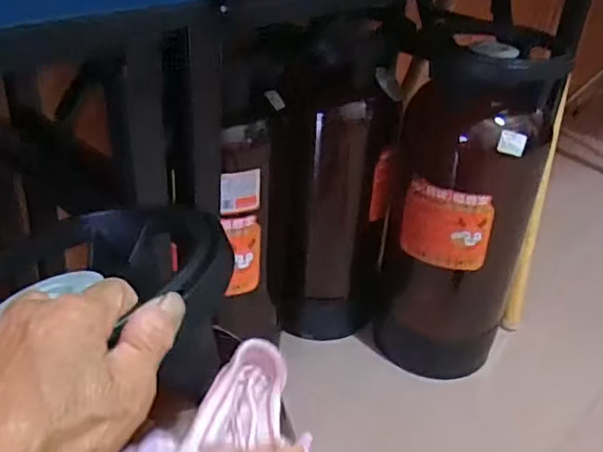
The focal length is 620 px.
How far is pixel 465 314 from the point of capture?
1099mm

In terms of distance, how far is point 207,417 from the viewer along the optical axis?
34.9 cm

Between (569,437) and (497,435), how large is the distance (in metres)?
0.12

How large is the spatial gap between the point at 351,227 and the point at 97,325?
864 mm

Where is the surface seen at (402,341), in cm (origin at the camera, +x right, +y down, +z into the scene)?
(18.7, 21.4, 115.7)

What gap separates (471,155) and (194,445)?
2.431 feet

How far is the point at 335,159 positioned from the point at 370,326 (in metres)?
0.33

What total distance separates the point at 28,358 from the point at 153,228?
202 millimetres

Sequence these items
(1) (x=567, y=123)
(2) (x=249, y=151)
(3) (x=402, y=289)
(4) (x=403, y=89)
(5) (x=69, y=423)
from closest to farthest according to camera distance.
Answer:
(5) (x=69, y=423) < (2) (x=249, y=151) < (4) (x=403, y=89) < (3) (x=402, y=289) < (1) (x=567, y=123)

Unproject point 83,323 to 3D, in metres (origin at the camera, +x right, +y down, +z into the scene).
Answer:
(-0.091, 0.041, 0.261)

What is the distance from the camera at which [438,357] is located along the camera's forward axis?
1140mm

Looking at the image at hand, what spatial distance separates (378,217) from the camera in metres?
1.10

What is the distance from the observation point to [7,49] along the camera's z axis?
0.73 meters

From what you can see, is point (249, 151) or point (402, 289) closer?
point (249, 151)

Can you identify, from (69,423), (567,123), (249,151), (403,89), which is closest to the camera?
(69,423)

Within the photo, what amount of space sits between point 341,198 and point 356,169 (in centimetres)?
5.9

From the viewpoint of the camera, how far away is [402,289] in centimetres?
113.6

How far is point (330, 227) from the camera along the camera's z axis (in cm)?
110.4

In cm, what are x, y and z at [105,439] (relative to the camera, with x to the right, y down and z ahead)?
(-7.6, 8.2, 24.1)

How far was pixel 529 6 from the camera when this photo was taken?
3.216 ft

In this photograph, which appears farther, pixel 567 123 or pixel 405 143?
pixel 567 123

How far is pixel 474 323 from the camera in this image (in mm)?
1096

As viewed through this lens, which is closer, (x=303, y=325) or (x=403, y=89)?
(x=403, y=89)
